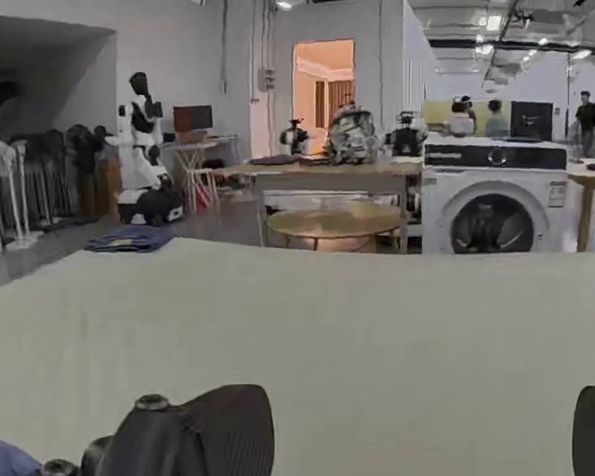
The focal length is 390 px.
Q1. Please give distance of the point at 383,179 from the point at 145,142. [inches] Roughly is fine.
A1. approximately 122 inches

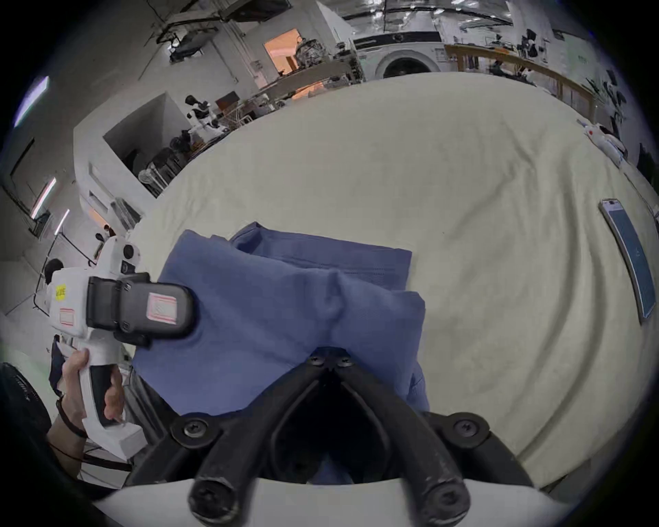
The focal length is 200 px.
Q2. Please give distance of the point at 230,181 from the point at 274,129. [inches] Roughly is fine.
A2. approximately 11 inches

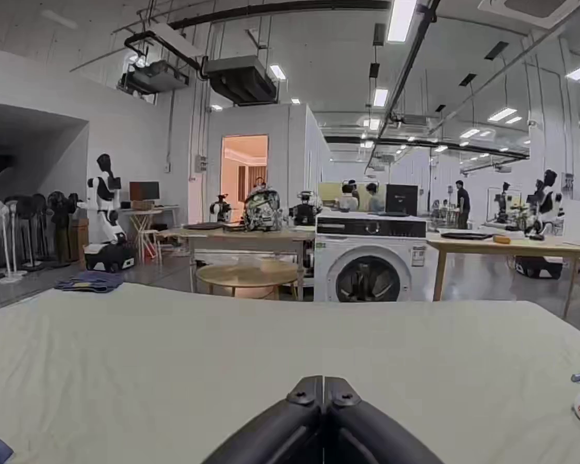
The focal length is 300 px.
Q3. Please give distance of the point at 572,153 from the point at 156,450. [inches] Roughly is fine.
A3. approximately 303 inches

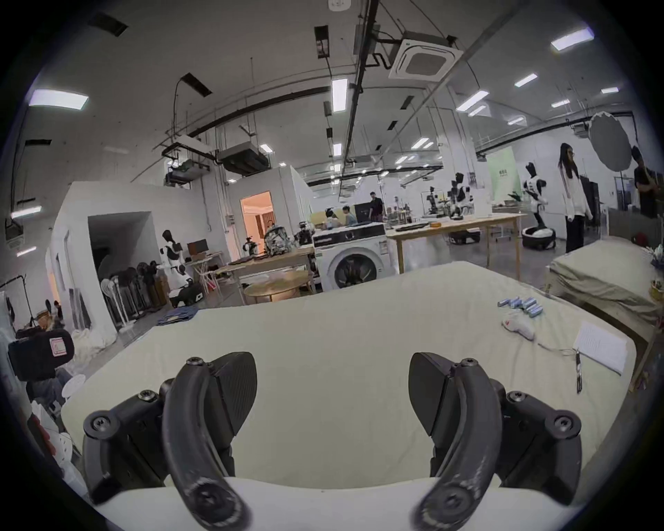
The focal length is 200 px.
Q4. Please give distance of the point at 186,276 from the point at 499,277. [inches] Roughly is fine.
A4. approximately 177 inches

